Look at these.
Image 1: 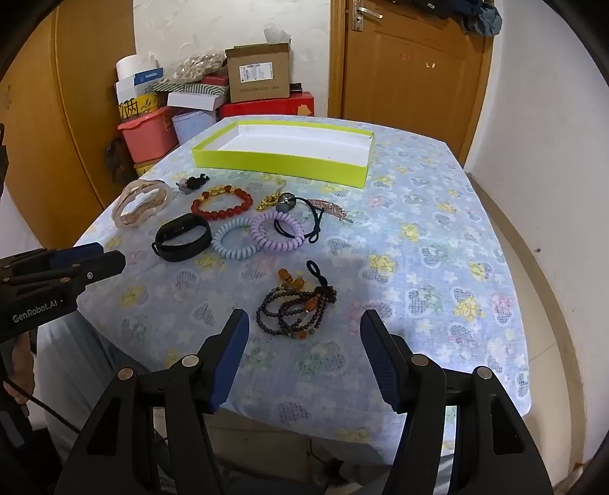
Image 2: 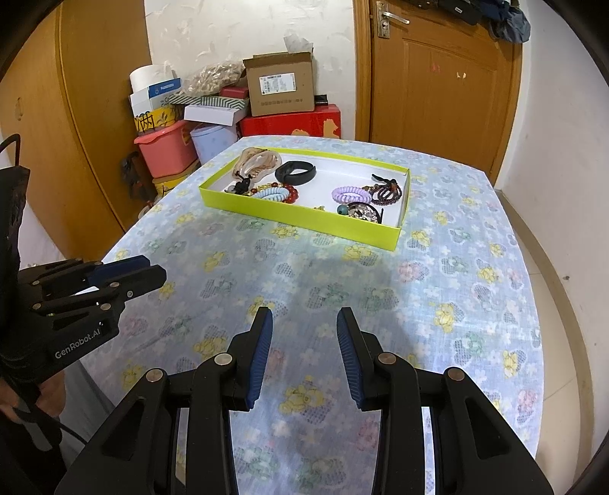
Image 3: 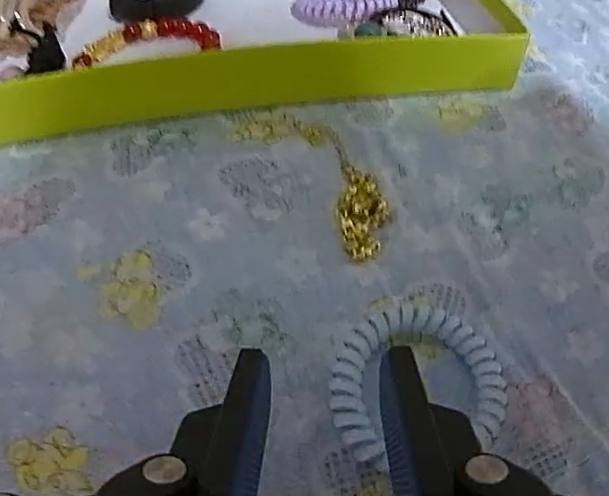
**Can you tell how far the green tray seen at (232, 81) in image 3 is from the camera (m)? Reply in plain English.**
That's 0.216 m.

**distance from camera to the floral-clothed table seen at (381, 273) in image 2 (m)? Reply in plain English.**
I'd say 0.224 m.

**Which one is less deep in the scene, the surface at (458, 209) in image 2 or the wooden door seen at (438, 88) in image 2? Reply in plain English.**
I'd say the surface at (458, 209) in image 2.

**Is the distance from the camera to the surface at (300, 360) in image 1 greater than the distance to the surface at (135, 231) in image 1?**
No

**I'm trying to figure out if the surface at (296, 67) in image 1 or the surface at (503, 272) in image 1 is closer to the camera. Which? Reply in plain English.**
That's the surface at (503, 272) in image 1.

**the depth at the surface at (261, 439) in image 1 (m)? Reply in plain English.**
About 0.461 m.

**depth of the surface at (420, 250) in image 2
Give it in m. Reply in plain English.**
Maybe 0.240 m.

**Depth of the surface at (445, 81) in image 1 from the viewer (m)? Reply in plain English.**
Roughly 0.781 m.

